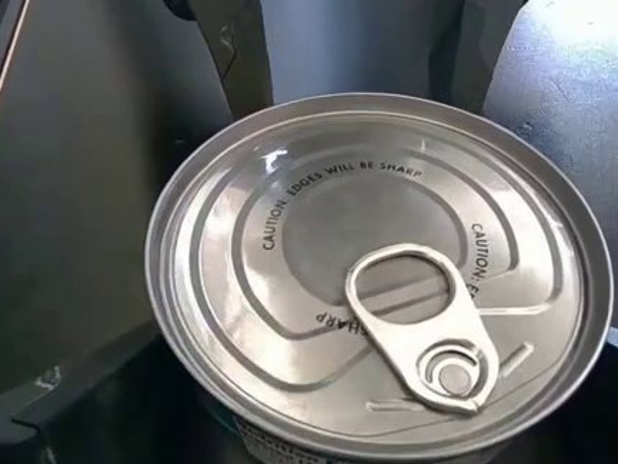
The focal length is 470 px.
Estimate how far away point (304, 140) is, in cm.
9.9
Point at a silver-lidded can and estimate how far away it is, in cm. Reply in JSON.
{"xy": [344, 176], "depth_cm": 9.6}
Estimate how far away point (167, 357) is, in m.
0.092
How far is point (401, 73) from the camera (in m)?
0.168
